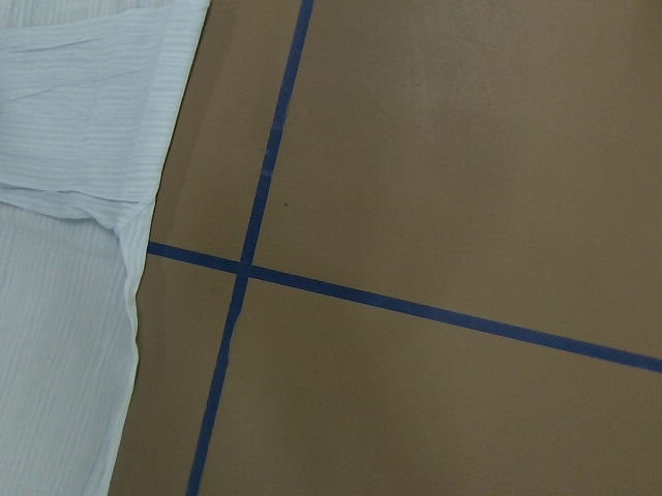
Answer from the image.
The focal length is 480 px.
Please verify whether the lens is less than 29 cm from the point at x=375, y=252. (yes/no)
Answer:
no
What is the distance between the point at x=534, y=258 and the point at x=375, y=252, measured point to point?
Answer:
about 11.9 cm
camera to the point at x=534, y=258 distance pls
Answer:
about 36.0 cm
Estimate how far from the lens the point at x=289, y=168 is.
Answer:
about 37.6 cm
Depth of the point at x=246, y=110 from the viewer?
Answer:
about 37.9 cm
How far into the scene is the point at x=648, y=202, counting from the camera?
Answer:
about 35.4 cm
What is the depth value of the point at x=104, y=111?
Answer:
about 38.3 cm
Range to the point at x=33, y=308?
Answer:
about 38.6 cm
